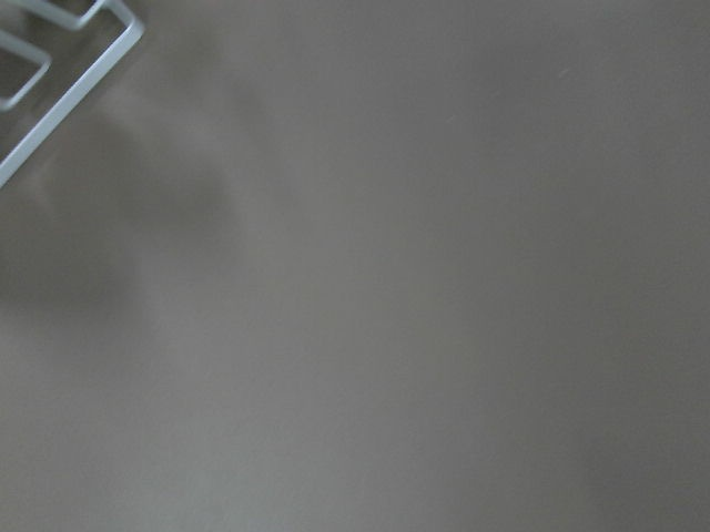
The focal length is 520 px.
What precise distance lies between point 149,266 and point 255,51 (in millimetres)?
155

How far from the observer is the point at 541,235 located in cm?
32.1

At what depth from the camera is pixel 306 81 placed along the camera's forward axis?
323 mm

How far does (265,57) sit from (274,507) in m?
0.296

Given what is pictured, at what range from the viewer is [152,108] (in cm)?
33.1

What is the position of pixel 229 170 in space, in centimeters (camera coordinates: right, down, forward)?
(-8.1, -6.4, 33.3)

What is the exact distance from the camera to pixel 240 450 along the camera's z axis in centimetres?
35.0

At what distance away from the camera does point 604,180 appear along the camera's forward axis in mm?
316

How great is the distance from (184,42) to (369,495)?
317 millimetres

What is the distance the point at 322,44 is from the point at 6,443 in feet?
1.132

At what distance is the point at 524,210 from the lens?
32.0cm

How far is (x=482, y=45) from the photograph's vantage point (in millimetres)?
314

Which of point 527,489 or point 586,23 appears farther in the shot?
point 527,489

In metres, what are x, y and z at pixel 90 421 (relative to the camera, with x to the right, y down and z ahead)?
(-0.181, 0.104, 0.351)

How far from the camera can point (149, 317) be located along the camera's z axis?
0.346 metres

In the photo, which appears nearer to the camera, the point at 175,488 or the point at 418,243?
the point at 418,243

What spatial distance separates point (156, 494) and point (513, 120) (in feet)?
1.122

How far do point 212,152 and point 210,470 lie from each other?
0.214 meters

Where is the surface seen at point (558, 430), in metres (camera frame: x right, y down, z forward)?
(0.130, 0.103, 0.330)

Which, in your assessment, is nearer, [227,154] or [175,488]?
[227,154]

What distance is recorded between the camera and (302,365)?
0.340 meters
